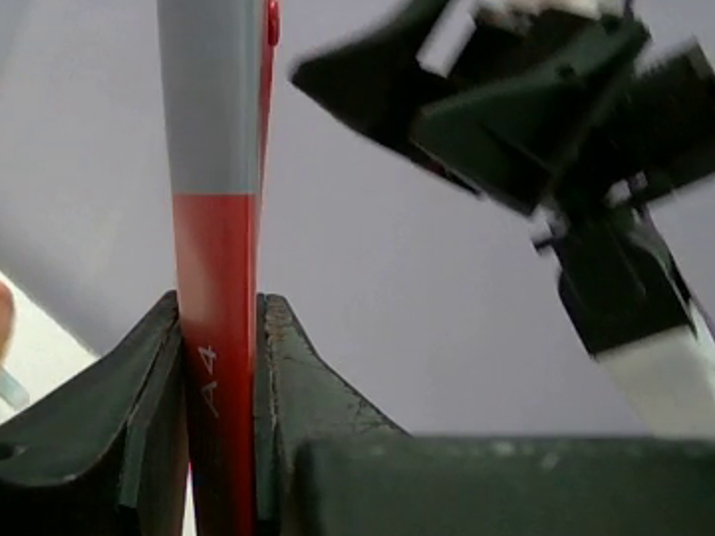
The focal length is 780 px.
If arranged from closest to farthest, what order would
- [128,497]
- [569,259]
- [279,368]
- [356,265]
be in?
1. [128,497]
2. [279,368]
3. [569,259]
4. [356,265]

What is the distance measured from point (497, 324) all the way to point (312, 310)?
0.20 m

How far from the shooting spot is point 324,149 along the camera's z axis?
849 millimetres

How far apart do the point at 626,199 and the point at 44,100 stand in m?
0.76

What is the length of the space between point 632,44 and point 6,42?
0.84 metres

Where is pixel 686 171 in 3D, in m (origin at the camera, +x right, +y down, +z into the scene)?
(0.176, -0.053, 0.443)

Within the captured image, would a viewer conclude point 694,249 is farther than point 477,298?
No

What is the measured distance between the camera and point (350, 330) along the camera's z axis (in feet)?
2.92

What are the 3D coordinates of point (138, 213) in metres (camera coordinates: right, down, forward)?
(-0.273, -0.068, 0.945)

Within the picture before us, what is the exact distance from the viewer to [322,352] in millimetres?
906

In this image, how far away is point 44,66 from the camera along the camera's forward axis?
94.2 cm

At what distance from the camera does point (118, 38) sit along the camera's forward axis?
0.90 m

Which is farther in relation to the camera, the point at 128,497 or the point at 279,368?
the point at 279,368

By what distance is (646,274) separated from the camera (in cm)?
44.5

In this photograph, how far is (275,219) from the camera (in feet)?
2.91

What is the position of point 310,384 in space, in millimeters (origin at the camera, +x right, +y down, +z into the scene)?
(-6, 14, 97)

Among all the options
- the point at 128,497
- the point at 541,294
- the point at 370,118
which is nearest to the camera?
the point at 128,497

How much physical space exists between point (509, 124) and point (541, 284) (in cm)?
47.8

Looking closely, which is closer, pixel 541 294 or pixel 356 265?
pixel 541 294

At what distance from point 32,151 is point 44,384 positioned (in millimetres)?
315

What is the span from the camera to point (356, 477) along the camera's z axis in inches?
1.31

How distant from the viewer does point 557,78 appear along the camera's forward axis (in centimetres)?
35.0

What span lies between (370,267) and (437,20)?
0.46 metres
